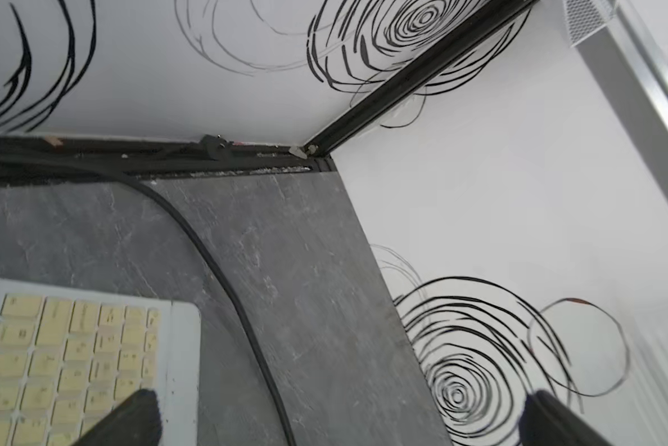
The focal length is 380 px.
> How far does the hand have to reach forward to get level with the yellow-keyed keyboard at pixel (x=59, y=361)? Reply in plain English.
Roughly 110 mm ahead of the tips.
> Which way is the yellow-keyed keyboard at pixel (x=59, y=361), left or right of the gripper jaws? Reply in plain English.
Left, as far as I can tell.
